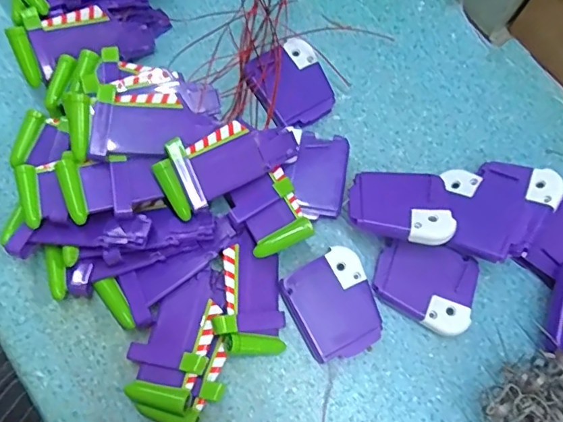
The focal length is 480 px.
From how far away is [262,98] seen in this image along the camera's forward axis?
13.16 inches

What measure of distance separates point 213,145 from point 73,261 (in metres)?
0.108

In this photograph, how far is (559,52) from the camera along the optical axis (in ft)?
1.144

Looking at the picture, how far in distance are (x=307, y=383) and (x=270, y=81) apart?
7.84 inches

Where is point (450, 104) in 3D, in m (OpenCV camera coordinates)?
(0.124, -0.078, 0.355)

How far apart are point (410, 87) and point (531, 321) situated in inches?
7.13

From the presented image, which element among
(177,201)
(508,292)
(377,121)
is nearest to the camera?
(177,201)

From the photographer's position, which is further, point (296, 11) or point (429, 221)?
point (296, 11)

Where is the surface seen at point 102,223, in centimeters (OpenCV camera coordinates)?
(-10.5, 0.7, 28.4)

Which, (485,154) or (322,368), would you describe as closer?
(322,368)

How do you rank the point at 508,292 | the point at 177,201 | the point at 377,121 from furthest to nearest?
the point at 377,121 > the point at 508,292 > the point at 177,201

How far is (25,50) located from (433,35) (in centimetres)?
28.6

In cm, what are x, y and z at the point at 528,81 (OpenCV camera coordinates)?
(18.5, -9.7, 36.2)

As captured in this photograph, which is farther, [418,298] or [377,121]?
[377,121]

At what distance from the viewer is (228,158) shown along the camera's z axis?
0.977 ft

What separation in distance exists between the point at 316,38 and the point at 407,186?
0.134m

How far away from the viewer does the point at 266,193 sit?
11.92 inches

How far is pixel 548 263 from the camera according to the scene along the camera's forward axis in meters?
0.308

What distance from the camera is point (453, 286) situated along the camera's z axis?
29.9cm

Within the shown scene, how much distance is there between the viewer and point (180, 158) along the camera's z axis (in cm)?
28.3

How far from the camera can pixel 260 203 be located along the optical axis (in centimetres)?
29.9

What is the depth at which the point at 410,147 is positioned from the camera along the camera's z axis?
0.342 metres

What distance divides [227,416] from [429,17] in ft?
1.052
